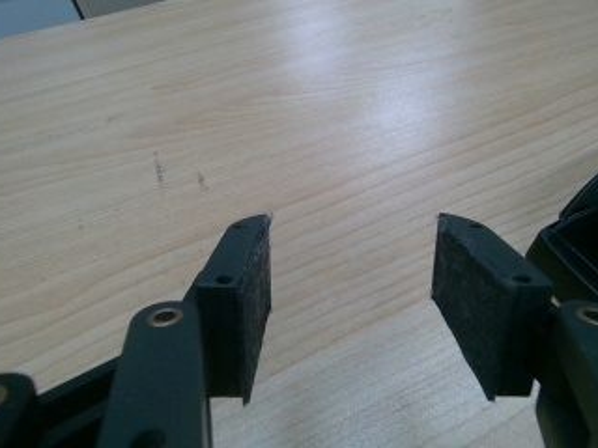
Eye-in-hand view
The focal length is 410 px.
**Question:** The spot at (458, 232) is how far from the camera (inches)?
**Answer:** ~3.6 in.

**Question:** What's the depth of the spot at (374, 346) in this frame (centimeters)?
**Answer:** ~14.6 cm.

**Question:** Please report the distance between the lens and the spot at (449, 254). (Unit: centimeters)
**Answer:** ~9.5 cm.

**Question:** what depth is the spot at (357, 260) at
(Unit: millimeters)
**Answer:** ~172 mm.

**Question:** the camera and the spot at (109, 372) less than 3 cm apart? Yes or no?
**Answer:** No.

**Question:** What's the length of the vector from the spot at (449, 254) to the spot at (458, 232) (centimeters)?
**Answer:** ~0.6 cm.

